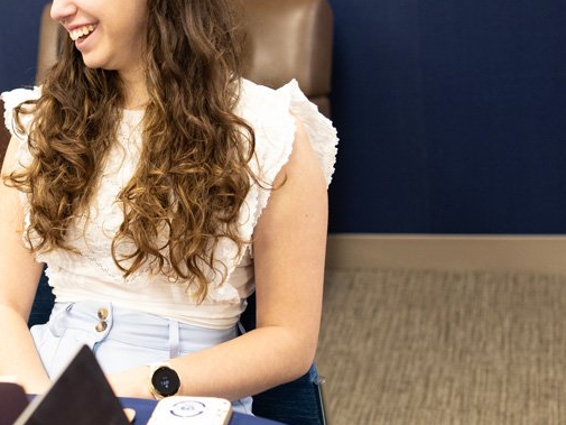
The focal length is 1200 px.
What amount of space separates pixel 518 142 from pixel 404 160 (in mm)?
363

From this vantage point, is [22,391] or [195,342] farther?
[195,342]

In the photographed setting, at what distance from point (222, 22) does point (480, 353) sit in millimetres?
1661

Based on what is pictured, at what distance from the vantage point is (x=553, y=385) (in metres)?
3.13

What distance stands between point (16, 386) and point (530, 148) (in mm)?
2860

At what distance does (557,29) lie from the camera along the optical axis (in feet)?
11.8

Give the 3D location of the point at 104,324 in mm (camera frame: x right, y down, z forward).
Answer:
(-291, 181, 1956)

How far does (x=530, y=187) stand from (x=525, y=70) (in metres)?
0.38

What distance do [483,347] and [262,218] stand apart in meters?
1.63

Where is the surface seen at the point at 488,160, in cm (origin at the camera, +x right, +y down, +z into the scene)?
(64, -16, 380)

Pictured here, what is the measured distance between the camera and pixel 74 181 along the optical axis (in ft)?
6.29

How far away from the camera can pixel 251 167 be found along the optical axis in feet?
6.16

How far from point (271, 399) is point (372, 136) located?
6.62ft

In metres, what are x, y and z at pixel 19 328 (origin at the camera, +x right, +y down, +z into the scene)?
(-0.43, 0.19, 1.96)

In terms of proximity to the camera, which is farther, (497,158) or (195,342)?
(497,158)

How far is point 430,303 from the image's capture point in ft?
12.1

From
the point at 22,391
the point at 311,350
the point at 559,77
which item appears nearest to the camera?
the point at 22,391

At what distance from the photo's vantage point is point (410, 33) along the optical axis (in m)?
3.71

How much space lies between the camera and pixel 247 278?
1.98 metres

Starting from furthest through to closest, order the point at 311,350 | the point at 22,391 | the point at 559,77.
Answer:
the point at 559,77 → the point at 311,350 → the point at 22,391

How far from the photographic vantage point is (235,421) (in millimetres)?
1493

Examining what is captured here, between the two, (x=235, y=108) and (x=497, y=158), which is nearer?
(x=235, y=108)

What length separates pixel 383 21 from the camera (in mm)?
3719
